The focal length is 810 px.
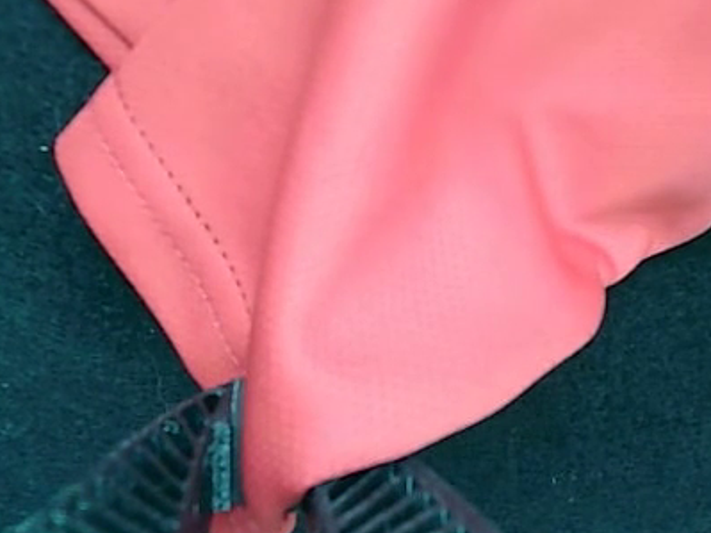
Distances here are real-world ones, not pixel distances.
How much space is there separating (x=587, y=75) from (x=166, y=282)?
3.12 inches

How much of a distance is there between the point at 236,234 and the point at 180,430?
0.039m

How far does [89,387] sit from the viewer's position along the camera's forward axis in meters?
0.166

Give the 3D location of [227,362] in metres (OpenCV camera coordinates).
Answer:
(-0.023, 0.017, 0.141)

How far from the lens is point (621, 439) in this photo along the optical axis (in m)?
0.170

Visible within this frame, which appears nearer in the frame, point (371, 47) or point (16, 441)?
point (371, 47)

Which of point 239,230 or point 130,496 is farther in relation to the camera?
point 239,230

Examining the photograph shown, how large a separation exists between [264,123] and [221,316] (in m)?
0.034

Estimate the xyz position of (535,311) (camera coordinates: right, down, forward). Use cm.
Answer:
(2.9, 0.7, 13.4)

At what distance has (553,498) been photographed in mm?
173

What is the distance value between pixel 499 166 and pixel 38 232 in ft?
0.297

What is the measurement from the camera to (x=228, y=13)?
0.132 meters

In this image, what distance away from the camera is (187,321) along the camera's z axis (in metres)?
0.142

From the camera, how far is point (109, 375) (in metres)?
0.166

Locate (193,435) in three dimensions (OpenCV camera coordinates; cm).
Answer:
(-2.2, 2.3, 11.0)

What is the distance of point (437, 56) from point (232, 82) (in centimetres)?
3.4

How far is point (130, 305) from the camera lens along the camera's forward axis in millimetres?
163

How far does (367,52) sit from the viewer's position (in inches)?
4.83

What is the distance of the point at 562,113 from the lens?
0.442 feet

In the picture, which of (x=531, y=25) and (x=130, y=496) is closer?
(x=130, y=496)

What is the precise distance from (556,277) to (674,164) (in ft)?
0.091
